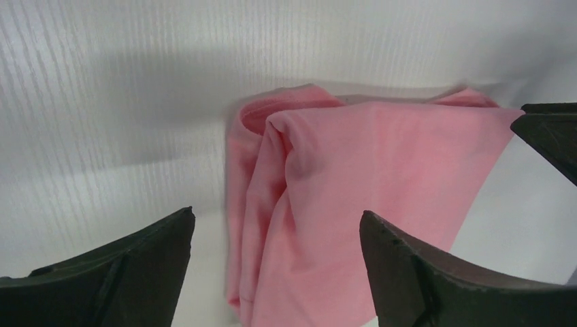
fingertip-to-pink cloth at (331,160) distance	5.3 cm
